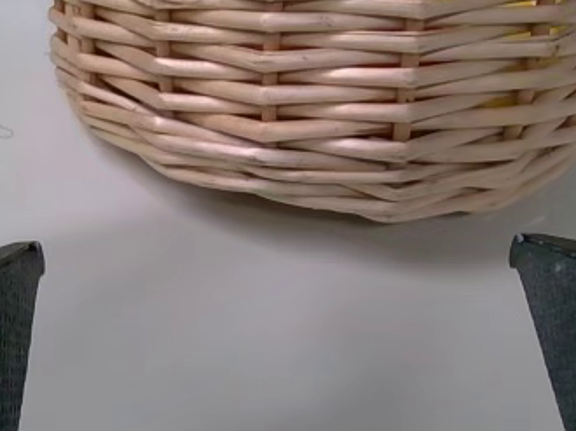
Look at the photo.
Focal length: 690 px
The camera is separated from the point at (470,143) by 0.172m.
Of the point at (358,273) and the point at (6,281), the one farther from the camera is the point at (358,273).
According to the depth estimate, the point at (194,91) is 0.176m from the camera.
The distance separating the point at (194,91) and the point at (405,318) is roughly 0.078m.
